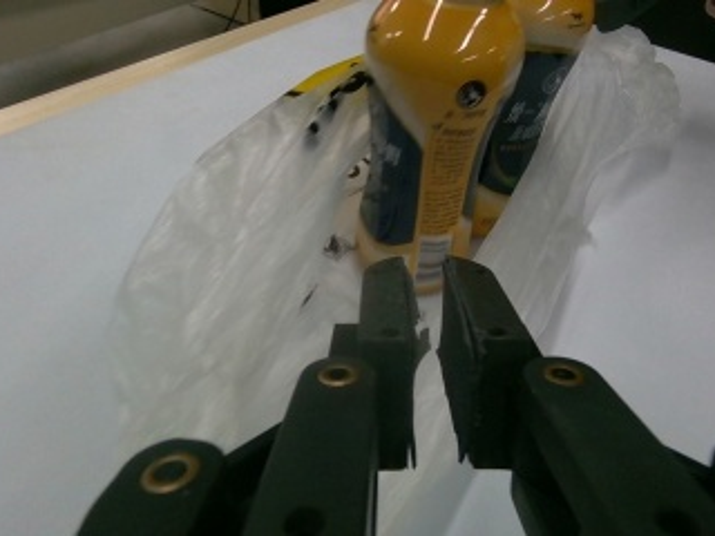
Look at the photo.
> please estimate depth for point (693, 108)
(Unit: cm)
41.6 cm.
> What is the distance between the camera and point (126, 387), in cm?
21.2 cm.
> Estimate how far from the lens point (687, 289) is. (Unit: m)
0.269 m.
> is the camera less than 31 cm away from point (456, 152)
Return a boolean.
True
